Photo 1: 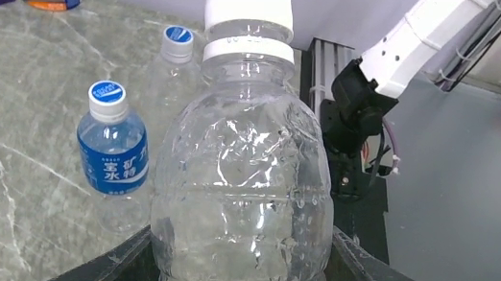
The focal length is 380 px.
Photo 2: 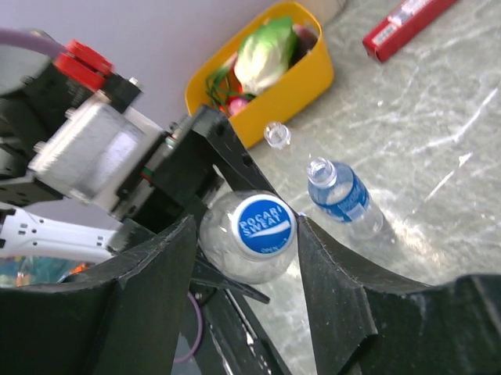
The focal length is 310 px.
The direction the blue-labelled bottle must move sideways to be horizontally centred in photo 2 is left.
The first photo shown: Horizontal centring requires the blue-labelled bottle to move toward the right.
